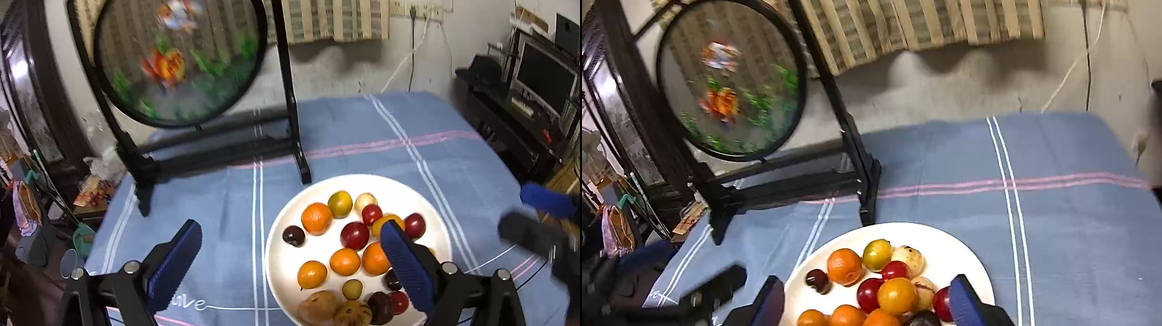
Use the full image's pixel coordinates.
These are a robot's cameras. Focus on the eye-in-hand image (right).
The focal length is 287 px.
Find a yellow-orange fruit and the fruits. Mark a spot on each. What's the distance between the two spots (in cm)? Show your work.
Yellow-orange fruit: at (896, 295), depth ≈ 27.4 cm
Fruits: at (872, 316), depth ≈ 27.0 cm
Gap across the image ≈ 3.2 cm
Depth gap = 27.4 − 27.0 = 0.4 cm
Total distance = √(gap across the image² + depth gap²) = √(3.2² + 0.4²) = 3.2 cm
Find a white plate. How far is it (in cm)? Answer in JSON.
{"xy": [970, 260], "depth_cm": 29.9}
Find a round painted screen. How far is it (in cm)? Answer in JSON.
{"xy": [730, 77], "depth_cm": 37.3}
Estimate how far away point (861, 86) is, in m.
1.037
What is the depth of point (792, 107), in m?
0.404
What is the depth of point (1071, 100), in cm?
79.0
